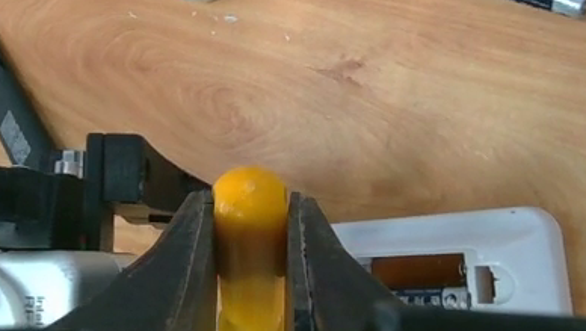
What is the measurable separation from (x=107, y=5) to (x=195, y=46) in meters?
0.084

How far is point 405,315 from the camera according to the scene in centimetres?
3.6

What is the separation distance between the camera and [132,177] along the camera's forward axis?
0.624 feet

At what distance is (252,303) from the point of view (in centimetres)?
14.1

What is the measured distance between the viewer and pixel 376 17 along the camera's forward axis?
27.2 centimetres

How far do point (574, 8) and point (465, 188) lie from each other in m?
0.074

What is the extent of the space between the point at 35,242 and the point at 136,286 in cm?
5.5

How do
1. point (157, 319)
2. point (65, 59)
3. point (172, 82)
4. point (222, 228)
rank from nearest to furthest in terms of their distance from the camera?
point (157, 319) < point (222, 228) < point (172, 82) < point (65, 59)

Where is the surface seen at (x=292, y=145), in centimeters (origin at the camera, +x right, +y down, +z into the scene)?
(-0.1, -0.9, 30.1)

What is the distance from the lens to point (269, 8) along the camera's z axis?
0.308 metres

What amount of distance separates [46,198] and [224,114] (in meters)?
0.196

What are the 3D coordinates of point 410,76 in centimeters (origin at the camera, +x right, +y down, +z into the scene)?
(4.7, -3.6, 26.4)

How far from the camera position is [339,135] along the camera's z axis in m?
0.285

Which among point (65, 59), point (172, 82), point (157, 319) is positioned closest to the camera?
point (157, 319)

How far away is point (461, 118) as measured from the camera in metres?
0.251

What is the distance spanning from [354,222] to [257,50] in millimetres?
102

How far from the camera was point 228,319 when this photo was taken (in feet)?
0.471

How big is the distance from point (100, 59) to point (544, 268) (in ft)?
0.923

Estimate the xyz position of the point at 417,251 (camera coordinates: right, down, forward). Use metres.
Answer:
(0.045, 0.031, 0.242)

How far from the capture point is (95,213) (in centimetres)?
17.7

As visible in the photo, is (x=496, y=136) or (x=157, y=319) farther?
(x=496, y=136)

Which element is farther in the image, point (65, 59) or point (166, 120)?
point (65, 59)

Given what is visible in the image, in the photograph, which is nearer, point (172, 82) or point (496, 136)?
point (496, 136)
